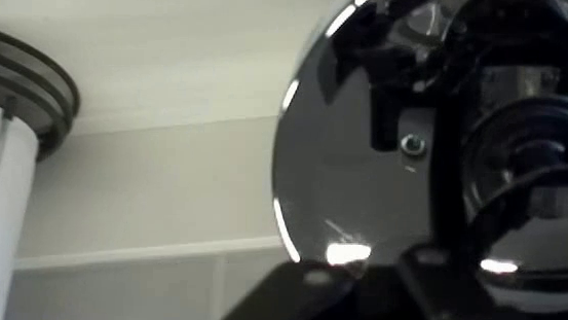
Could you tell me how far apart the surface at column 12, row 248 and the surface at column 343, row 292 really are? 44.7 centimetres
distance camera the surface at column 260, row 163 59.6 centimetres
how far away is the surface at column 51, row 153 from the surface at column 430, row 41 47.6 centimetres
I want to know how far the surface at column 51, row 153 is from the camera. 60.3 centimetres
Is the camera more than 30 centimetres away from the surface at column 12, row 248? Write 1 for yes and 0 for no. 1
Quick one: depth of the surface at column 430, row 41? 17.4 centimetres
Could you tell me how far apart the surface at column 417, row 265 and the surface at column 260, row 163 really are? 47.6 centimetres
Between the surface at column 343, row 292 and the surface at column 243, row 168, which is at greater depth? the surface at column 243, row 168
